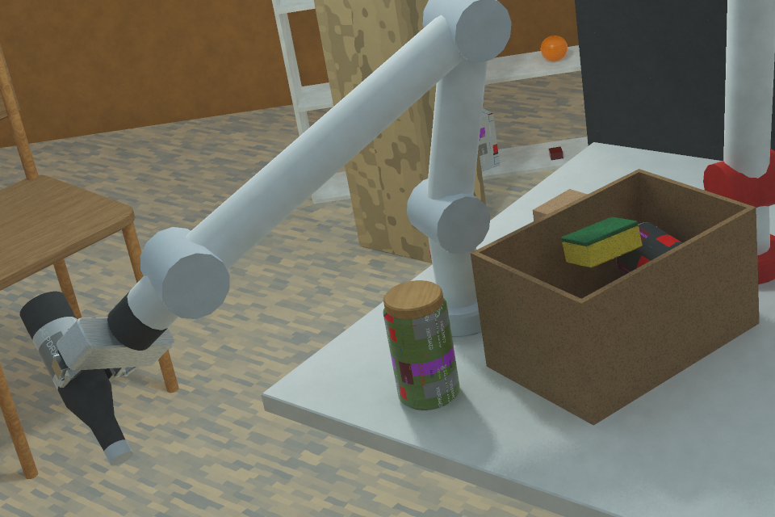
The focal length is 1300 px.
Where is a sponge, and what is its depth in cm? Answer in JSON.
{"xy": [601, 241], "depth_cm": 164.5}
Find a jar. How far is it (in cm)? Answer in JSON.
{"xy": [421, 345], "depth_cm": 159.5}
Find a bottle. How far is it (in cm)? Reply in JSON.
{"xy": [85, 387], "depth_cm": 157.0}
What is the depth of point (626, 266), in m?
1.715
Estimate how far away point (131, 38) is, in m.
4.447
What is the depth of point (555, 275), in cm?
173.0
